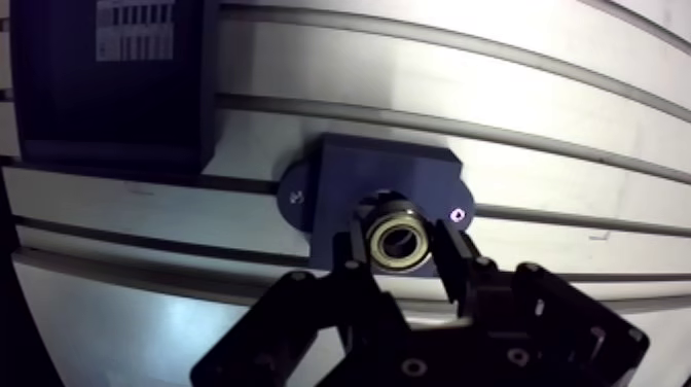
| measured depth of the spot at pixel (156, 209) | 9.3 in. |
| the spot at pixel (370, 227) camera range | 6.9 in. |
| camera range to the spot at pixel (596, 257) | 10.2 in. |
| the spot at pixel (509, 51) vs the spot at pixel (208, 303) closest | The spot at pixel (509, 51). |
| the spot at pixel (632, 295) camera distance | 11.1 in. |
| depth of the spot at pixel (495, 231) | 9.7 in. |
